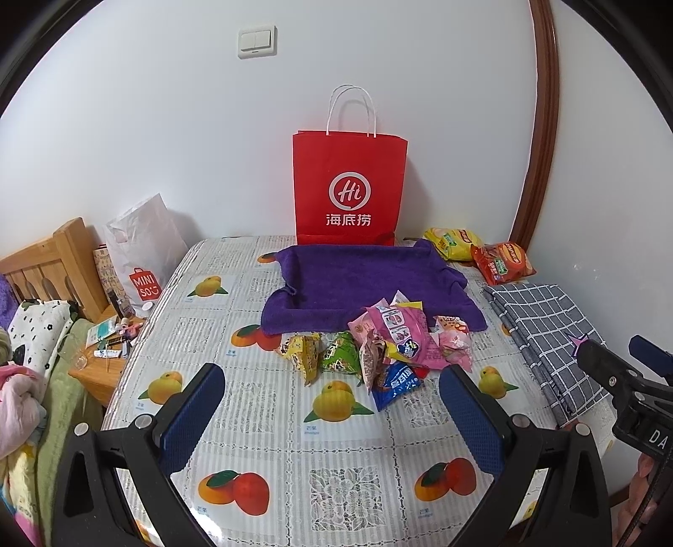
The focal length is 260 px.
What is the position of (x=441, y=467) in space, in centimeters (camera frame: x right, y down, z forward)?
(13.1, 20.9, 23.8)

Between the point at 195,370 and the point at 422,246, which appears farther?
the point at 422,246

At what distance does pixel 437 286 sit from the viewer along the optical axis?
19.97 inches

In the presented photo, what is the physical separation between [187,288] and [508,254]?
75.5 cm

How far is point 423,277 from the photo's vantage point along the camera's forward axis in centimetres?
53.1

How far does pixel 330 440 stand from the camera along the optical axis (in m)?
0.272

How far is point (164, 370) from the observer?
325mm

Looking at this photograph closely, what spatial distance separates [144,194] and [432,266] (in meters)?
0.786

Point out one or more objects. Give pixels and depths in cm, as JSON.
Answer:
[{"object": "yellow packet", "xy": [305, 351], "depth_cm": 31.8}, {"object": "purple towel", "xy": [362, 282], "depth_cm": 51.2}, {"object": "green packet", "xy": [341, 358], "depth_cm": 32.3}, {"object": "pink packet", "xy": [406, 333], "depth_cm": 31.5}, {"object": "tall red paper bag", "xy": [350, 192], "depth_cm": 49.9}, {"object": "blue packet", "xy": [398, 383], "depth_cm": 30.5}]

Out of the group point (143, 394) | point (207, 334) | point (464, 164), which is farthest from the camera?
point (464, 164)

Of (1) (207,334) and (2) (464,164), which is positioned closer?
(1) (207,334)

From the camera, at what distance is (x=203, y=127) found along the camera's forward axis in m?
0.477

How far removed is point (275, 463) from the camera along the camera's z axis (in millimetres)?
244

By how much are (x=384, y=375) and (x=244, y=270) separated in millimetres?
373

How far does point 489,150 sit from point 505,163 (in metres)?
0.075

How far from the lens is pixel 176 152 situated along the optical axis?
0.504m

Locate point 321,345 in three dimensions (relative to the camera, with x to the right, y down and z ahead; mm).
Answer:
(-17, 81, 388)

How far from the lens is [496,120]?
486 millimetres
